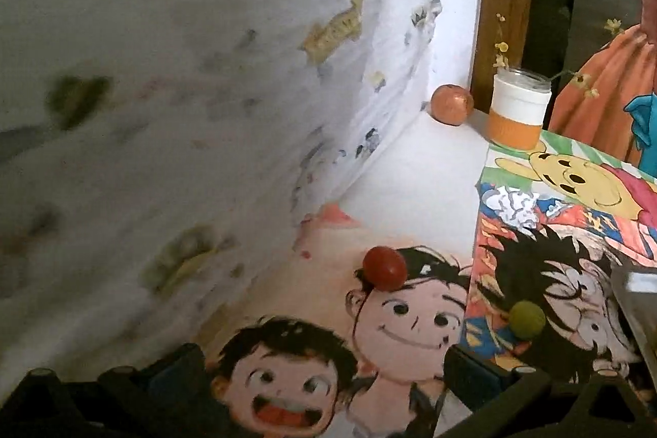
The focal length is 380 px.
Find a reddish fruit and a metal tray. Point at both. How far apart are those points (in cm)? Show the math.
Reddish fruit: pixel (383, 264), depth ≈ 24.7 cm
Metal tray: pixel (646, 294), depth ≈ 25.1 cm
Offset in the image plane ≈ 25.9 cm
Depth offset = 25.1 - 24.7 = 0.4 cm
Straight-line distance = sqrt(offset in the image plane^2 + depth offset^2) = sqrt(25.9^2 + 0.4^2) = 25.9 cm
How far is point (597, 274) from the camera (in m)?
0.276
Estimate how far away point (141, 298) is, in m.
0.119
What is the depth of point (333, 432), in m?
0.177
